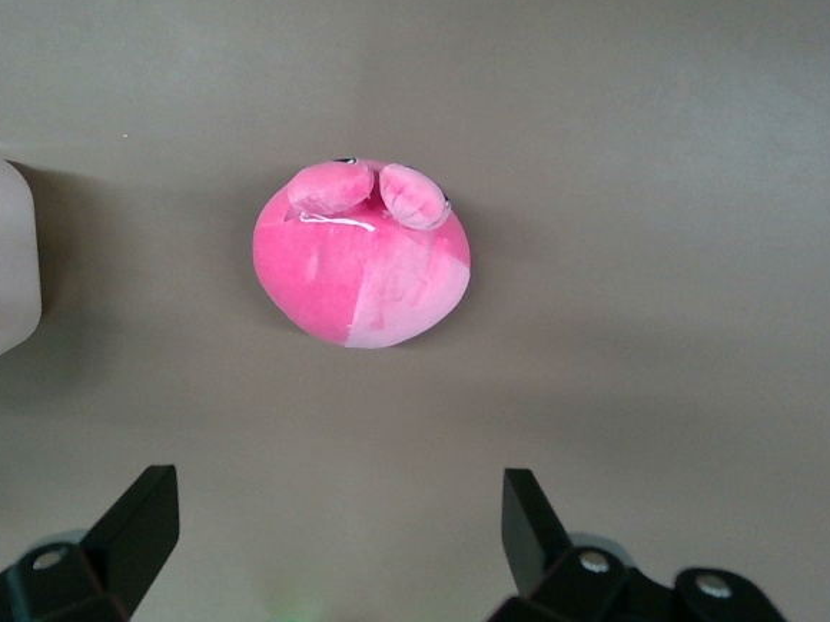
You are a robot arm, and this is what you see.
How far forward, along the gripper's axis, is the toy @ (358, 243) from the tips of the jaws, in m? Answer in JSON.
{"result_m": 0.258}

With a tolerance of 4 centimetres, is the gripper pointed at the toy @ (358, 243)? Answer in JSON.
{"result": false}

